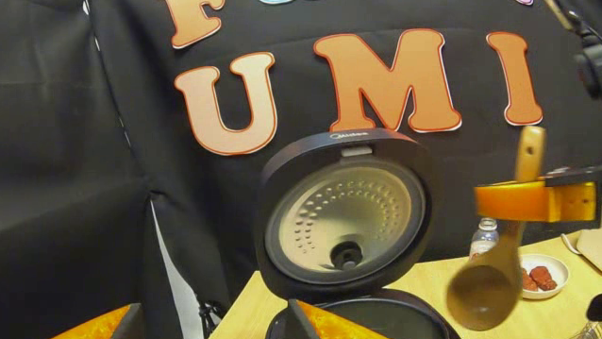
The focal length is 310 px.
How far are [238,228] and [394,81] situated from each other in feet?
2.34

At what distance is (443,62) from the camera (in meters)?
0.69

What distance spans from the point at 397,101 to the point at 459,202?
345 mm

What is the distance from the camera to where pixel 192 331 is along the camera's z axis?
1.09m

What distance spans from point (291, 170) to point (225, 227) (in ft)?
2.56

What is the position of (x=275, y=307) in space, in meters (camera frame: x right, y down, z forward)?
(-0.039, 0.358, 0.630)

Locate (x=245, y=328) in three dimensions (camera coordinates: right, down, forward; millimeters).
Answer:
(-93, 380, 550)

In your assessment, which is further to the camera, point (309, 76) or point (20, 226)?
point (309, 76)

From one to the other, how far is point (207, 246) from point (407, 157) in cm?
91.8

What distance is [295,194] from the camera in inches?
12.76

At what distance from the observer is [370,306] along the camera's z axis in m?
0.40

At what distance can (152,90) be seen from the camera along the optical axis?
0.89 meters

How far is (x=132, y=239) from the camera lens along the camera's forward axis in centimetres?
82.8

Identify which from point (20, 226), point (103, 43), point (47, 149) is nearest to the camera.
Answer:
point (20, 226)

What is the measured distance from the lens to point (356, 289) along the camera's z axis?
409mm

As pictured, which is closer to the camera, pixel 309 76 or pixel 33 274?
pixel 33 274

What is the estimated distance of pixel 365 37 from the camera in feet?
2.38
